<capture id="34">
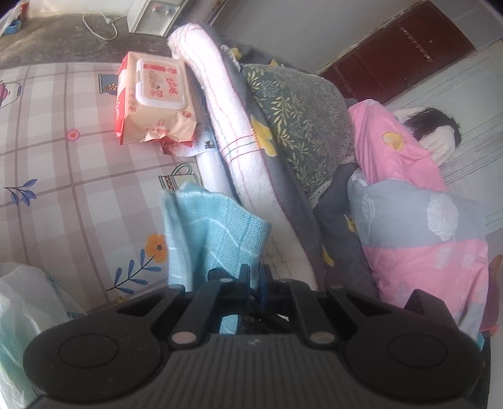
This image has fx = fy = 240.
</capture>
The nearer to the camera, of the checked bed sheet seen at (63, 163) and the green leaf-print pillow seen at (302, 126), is the checked bed sheet.
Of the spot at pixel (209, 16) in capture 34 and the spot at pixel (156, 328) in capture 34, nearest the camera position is the spot at pixel (156, 328) in capture 34.
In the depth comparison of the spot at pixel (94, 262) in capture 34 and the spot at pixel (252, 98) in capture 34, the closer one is the spot at pixel (94, 262) in capture 34.
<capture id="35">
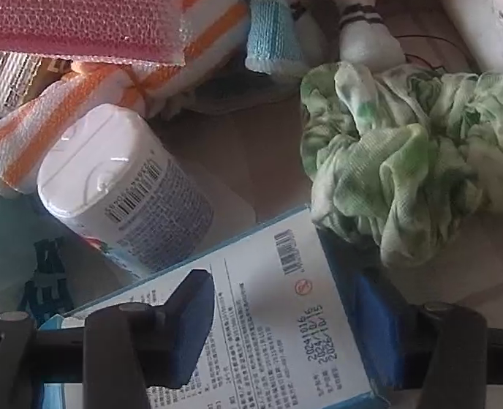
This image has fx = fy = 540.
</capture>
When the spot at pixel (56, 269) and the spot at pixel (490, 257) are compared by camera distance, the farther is the spot at pixel (56, 269).
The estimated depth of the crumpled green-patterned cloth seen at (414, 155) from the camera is 15.3 cm.
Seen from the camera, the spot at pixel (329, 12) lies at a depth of 22.8 cm.
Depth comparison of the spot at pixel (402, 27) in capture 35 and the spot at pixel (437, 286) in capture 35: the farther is the spot at pixel (402, 27) in capture 35.
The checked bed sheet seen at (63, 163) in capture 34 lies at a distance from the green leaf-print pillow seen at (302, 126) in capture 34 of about 38.5 cm.
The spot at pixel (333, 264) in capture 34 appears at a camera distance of 42.5 cm.
